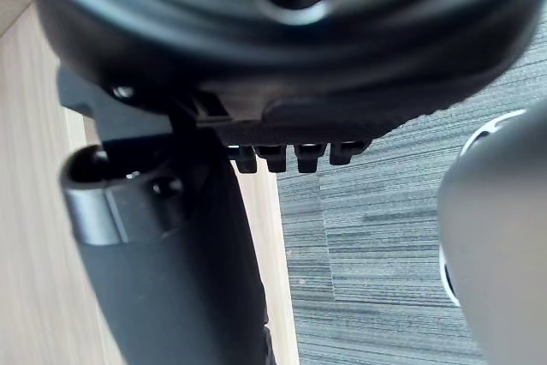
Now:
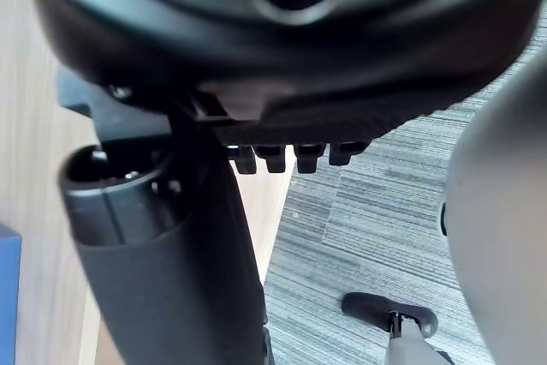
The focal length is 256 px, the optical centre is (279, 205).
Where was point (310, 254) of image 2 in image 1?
[329, 314]
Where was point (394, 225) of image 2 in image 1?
[393, 264]
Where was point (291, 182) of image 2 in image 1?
[287, 253]
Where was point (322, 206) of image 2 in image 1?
[321, 266]
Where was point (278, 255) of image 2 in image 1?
[301, 324]
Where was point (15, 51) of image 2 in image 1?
[21, 275]
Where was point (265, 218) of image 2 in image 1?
[275, 296]
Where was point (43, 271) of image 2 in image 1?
out of view
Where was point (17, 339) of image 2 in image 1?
out of view
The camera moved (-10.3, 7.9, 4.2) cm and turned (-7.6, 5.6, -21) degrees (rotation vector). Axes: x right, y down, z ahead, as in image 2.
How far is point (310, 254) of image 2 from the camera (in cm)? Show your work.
Match in image 1: (329, 314)
Lens distortion: small
Corrected for the turn = (329, 314) rotated by (7.6, -5.6, 21) degrees = (268, 281)
Shift in x = 268 - 310 = -42 px
Pixels from centre = 268 - 279 = -11 px
Depth = (focal length · move right - pixels from centre · move ahead) / shift = (256 · (-10.3) - (-11) · 4.2) / (-42) = (-2636.8 - (-46.2)) / (-42) = -2590.6 / (-42) = 61.7 cm
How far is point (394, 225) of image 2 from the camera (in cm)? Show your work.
Match in image 1: (393, 264)
Lens distortion: small
Corrected for the turn = (393, 264) rotated by (7.6, -5.6, 21) degrees = (341, 258)
Shift in x = 341 - 394 = -53 px
Pixels from centre = 341 - 279 = 62 px
Depth = (focal length · move right - pixels from centre · move ahead) / shift = (256 · (-10.3) - 62 · 4.2) / (-53) = (-2636.8 - 260.4) / (-53) = -2897.2 / (-53) = 54.7 cm
